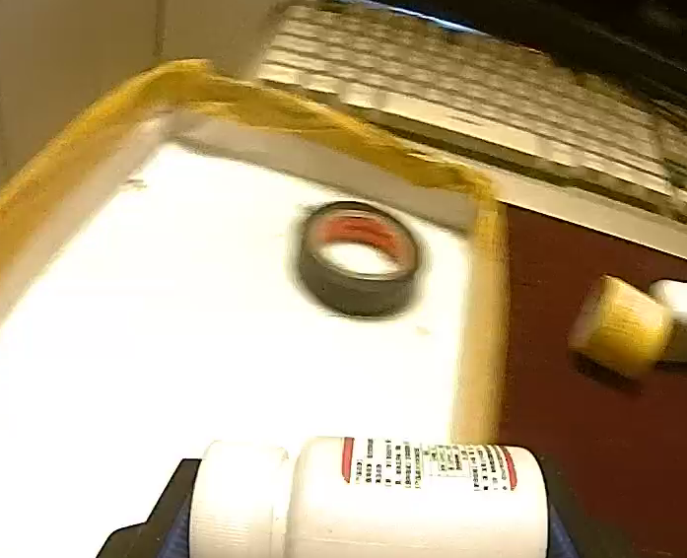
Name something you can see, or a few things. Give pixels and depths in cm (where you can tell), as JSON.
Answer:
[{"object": "black tape roll", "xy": [361, 258]}, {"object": "white pill bottle", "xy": [385, 527], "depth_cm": 9.3}]

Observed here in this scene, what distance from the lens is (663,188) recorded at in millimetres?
361

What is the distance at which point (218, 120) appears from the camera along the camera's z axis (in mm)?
302

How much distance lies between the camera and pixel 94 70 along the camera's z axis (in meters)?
1.30

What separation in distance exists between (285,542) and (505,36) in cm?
42.1

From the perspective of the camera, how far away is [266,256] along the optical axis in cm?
27.0

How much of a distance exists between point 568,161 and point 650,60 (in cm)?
14.7

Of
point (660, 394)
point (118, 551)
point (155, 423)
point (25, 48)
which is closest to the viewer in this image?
point (118, 551)

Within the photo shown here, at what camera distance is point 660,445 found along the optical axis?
242mm

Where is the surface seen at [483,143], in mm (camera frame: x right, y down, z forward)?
(82, -81, 348)

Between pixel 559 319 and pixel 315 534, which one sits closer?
pixel 315 534

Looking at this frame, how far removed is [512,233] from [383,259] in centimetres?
8.7

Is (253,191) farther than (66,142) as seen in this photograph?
Yes

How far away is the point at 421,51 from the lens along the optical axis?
1.284 ft

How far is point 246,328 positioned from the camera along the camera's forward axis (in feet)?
0.79

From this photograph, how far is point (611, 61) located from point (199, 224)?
337mm

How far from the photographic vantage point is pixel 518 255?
0.32 metres

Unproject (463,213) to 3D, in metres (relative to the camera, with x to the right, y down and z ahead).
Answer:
(0.060, -0.033, 0.302)
